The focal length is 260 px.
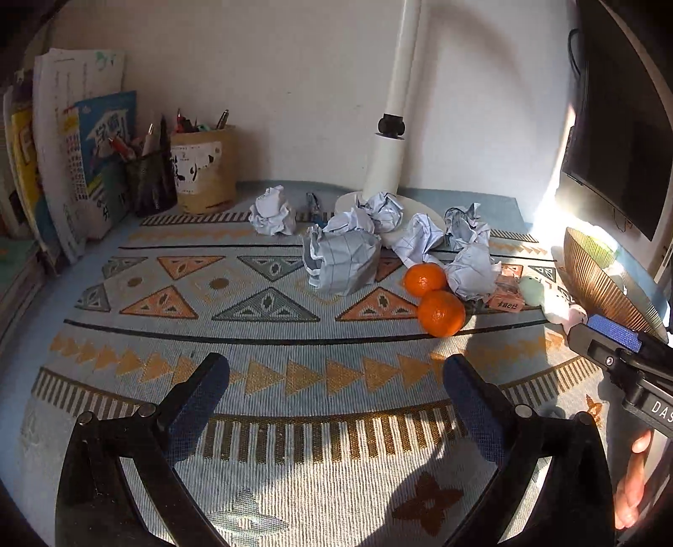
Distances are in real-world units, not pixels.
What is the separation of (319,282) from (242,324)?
7.0 centimetres

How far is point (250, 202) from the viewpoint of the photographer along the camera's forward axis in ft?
1.19

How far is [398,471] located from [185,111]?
0.50 meters

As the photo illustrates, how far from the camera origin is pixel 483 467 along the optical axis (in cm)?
11.2

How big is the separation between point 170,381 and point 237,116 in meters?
0.37

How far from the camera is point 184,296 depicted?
0.20 meters

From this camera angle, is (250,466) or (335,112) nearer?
(250,466)

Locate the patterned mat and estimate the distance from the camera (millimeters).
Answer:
(269, 335), 185 millimeters

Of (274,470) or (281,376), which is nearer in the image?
(274,470)

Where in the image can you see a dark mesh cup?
[150, 182]

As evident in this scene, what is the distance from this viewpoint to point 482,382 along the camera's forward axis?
0.261 ft

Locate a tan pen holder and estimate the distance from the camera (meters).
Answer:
(205,173), 0.285 meters

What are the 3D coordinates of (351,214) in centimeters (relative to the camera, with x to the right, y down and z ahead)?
(1.8, -6.5, 24.7)

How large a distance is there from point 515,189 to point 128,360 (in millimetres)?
665

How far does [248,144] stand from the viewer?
351 millimetres

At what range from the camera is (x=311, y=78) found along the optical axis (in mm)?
294

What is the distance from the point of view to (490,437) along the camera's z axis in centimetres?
6.0

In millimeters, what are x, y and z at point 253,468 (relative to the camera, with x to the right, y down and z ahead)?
(-44, 103, 110)

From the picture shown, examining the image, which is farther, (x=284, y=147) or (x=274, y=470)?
(x=284, y=147)

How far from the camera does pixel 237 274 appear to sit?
0.772 ft
